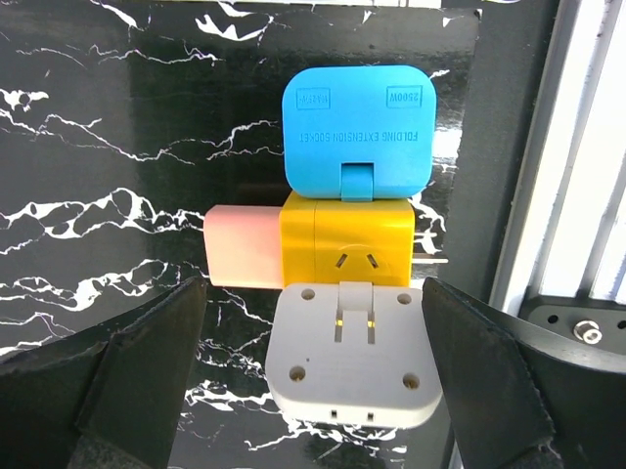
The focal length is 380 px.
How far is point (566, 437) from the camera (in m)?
0.064
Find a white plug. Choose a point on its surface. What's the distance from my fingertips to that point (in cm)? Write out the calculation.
Where the fingertips would meet: pixel (312, 288), depth ≈ 14.9 cm
White plug: pixel (350, 361), depth ≈ 13.0 cm
Ahead = object depth - fingertip depth = 13.0 - 14.9 = -1.9 cm
Right of the fingertips ≈ 1.3 cm
Down from the fingertips ≈ 2.2 cm
Distance = √(ahead² + right² + down²) = √((-1.9)² + 1.3² + 2.2²) = 3.2 cm
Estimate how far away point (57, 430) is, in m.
0.064
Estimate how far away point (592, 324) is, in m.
0.225
